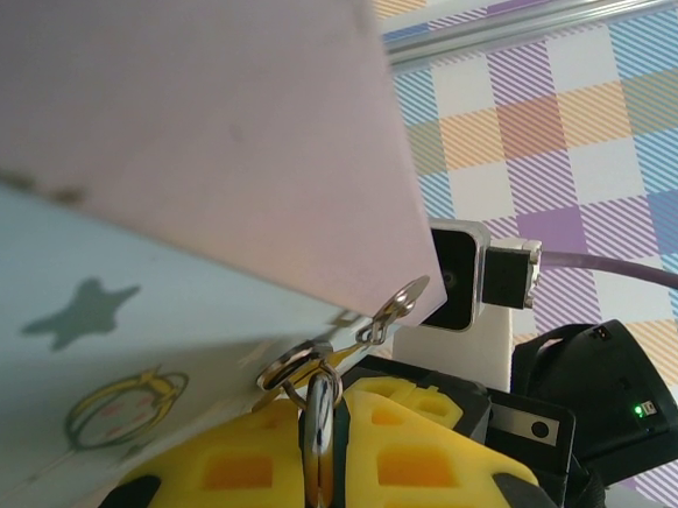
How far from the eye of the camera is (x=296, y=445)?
0.07 meters

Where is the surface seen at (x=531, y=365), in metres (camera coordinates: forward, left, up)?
(0.246, -0.102, -0.059)

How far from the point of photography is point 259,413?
8.2 centimetres

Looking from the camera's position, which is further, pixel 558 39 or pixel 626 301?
pixel 558 39

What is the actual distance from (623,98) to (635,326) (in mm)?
332

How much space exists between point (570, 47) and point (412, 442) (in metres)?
0.80

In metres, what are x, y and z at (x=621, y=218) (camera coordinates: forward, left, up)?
(0.665, -0.404, 0.051)

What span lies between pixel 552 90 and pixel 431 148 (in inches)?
7.84

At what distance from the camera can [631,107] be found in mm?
678

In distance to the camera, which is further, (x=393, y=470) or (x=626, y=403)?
(x=626, y=403)

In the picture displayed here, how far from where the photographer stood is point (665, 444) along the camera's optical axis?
22.3 cm

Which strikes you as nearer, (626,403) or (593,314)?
(626,403)

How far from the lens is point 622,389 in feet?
0.73

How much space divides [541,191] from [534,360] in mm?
513

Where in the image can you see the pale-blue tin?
(129, 308)

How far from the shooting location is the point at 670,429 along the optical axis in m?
0.22

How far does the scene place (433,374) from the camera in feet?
0.59

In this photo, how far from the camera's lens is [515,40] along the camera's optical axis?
0.72 m
